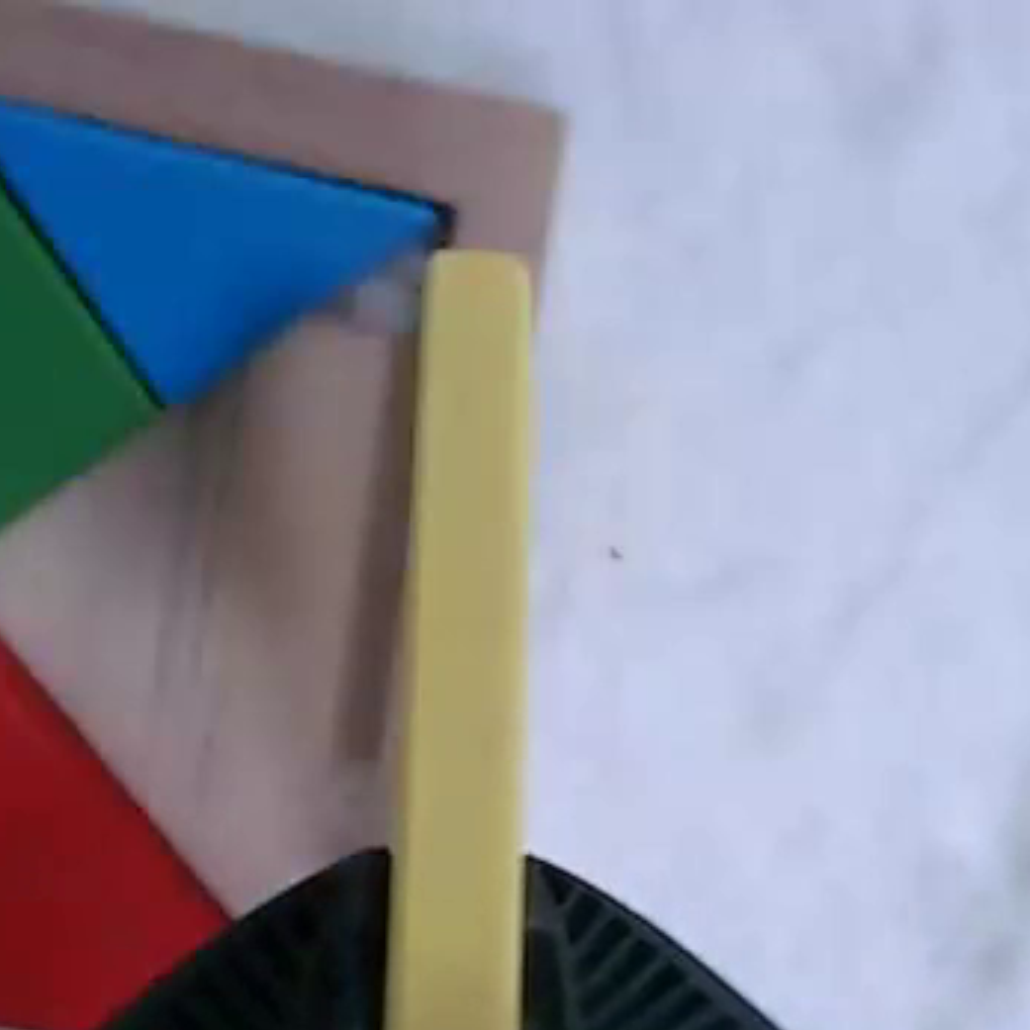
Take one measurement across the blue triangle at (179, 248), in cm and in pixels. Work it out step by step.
True span ≈ 2.5 cm
Edges: (148, 383), (202, 149)
Span in pixels = √((202 - 148)² + (383 - 149)²) = 240 px
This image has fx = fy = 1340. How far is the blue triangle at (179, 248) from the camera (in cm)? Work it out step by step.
Depth = focal length · true span / span in pixels = 1340 · 2.5 / 240 = 14.0 cm
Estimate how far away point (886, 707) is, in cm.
16.6
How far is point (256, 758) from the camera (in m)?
0.167
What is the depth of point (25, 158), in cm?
14.3
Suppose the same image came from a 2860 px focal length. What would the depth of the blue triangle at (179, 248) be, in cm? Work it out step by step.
Depth = focal length · true span / span in pixels = 2860 · 2.5 / 240 = 29.8 cm
